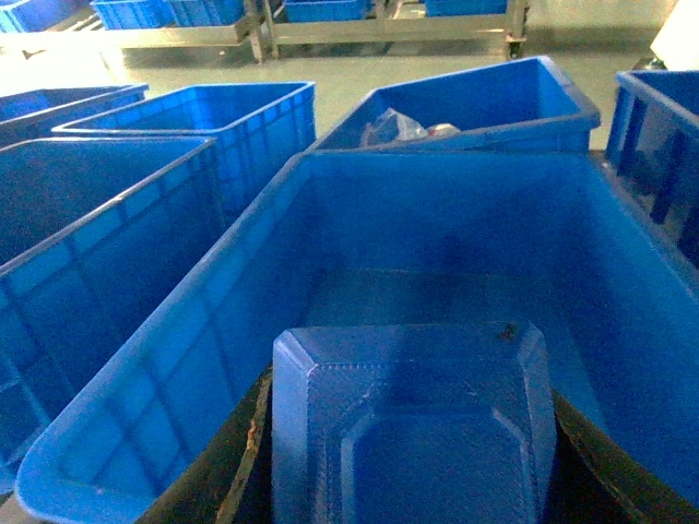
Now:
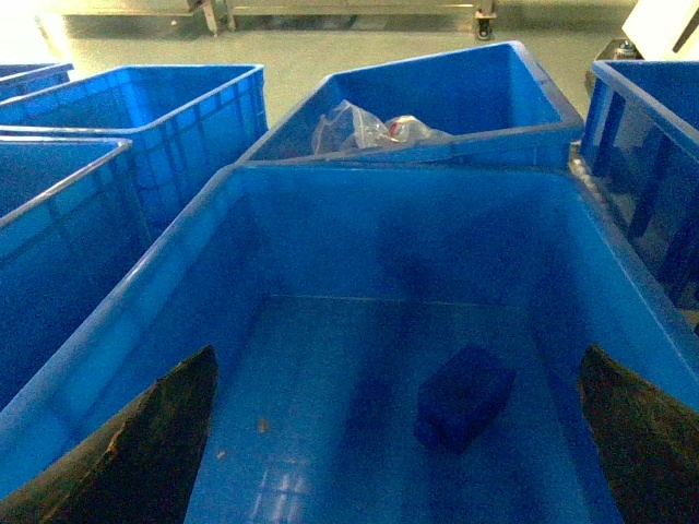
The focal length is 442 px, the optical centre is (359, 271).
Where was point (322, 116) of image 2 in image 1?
[368, 124]
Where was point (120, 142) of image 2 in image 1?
[206, 139]
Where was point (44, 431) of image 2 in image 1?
[194, 311]
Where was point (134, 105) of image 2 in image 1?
[199, 119]
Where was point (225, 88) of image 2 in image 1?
[284, 100]
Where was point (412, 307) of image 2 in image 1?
[450, 277]
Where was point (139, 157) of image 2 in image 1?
[218, 154]
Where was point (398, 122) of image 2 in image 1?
[436, 129]
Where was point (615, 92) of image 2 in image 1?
[636, 97]
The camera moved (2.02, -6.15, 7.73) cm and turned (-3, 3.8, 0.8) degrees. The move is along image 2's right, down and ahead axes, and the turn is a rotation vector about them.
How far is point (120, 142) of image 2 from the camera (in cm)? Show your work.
In image 1: (206, 139)
Lens distortion: small
Corrected for the turn = (206, 139) rotated by (3, -3.8, -0.8) degrees = (167, 112)
Parallax in x = 167 - 120 = 47 px
Pixels from centre = 167 - 359 = -192 px
Depth = (focal length * move right - pixels from centre * move ahead) / parallax = (442 * 2.02 - (-192) * 7.73) / 47 = (892.84 - (-1484.16)) / 47 = 2377 / 47 = 50.6 cm
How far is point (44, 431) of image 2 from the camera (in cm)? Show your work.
In image 1: (194, 311)
Lens distortion: small
Corrected for the turn = (194, 311) rotated by (3, -3.8, -0.8) degrees = (161, 291)
Parallax in y = 291 - 431 = -140 px
Pixels from centre = 291 - 271 = 20 px
Depth = (focal length * move down - pixels from centre * move ahead) / parallax = (442 * (-6.15) - 20 * 7.73) / (-140) = (-2718.3 - 154.6) / (-140) = -2872.9 / (-140) = 20.5 cm
